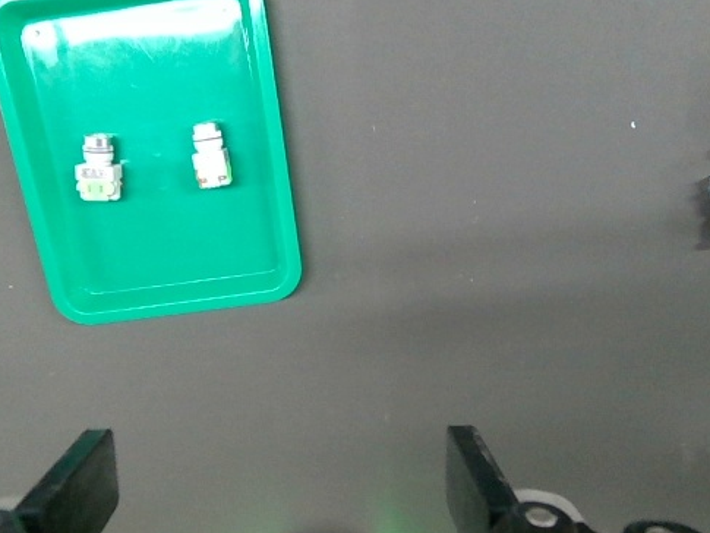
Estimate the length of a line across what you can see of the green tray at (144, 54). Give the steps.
Real size: about 26.3 cm
Edge pixels: (15, 162), (280, 124)
Size in pixels = sqrt((280 - 15)^2 + (162 - 124)^2) = 268 px
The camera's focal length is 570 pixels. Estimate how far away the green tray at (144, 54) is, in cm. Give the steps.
Depth = focal length * real size / size in pixels = 570 * 26.3 / 268 = 55.9 cm
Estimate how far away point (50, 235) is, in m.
0.572
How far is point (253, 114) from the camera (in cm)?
57.0
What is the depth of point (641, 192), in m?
0.596
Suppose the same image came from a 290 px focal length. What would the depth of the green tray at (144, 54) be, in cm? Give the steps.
Depth = focal length * real size / size in pixels = 290 * 26.3 / 268 = 28.5 cm
